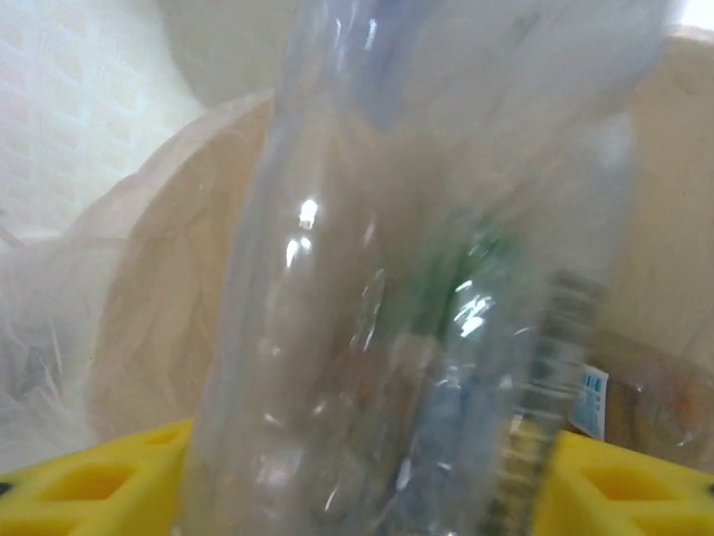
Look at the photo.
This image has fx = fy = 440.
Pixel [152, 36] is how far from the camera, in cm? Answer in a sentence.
Seen from the camera, pixel [152, 36] lies at a depth of 36.6cm.
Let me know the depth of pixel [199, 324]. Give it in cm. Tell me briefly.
Looking through the camera, pixel [199, 324] is about 19.2cm away.
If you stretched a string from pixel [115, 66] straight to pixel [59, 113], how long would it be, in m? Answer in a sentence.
In the real scene, pixel [115, 66] and pixel [59, 113] are separated by 0.096m, point to point.
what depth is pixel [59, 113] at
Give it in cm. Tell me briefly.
The depth of pixel [59, 113] is 43.6cm.
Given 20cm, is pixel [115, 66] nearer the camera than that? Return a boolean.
False
